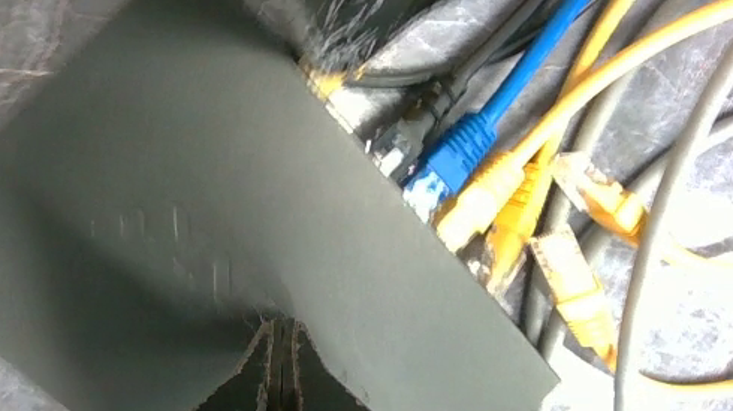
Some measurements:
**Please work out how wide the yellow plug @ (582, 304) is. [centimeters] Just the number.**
1.3

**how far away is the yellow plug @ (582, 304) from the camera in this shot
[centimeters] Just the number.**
17.2

